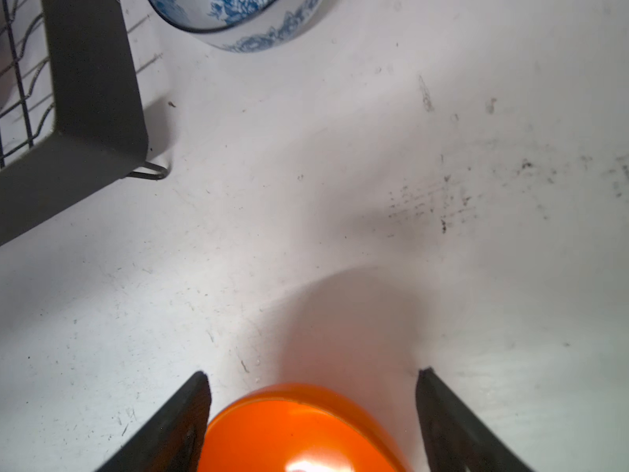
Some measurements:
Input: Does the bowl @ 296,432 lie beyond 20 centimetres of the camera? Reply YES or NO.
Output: NO.
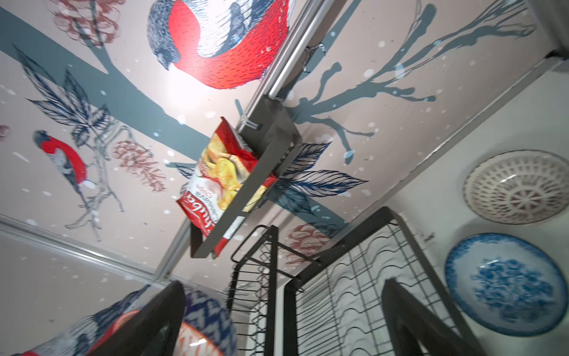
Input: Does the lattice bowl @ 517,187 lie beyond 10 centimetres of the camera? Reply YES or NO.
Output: YES.
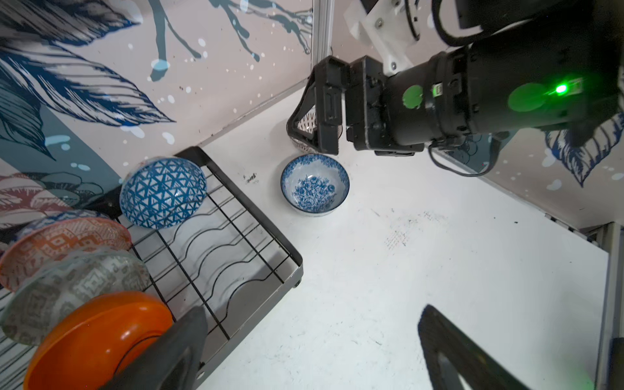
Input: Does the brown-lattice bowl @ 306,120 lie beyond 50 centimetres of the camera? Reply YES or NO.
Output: NO.
